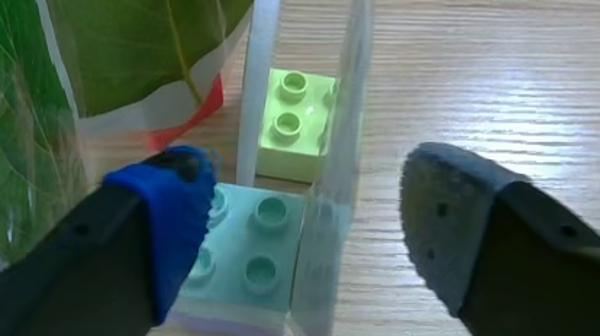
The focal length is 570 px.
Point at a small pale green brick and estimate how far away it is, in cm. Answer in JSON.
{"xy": [302, 99], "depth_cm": 18.7}
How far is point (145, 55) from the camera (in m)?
0.169
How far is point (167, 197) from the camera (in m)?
0.113
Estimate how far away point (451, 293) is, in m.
0.121
